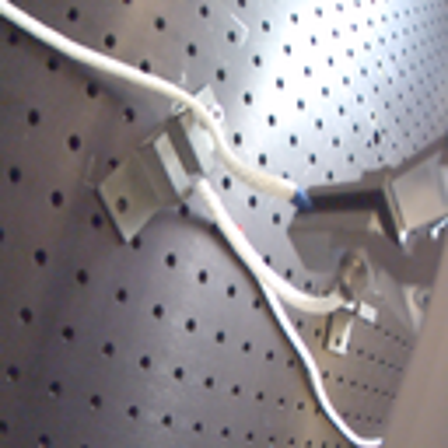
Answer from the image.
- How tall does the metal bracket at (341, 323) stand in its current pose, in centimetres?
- about 2.8 cm
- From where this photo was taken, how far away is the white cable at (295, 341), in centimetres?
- about 27.7 cm
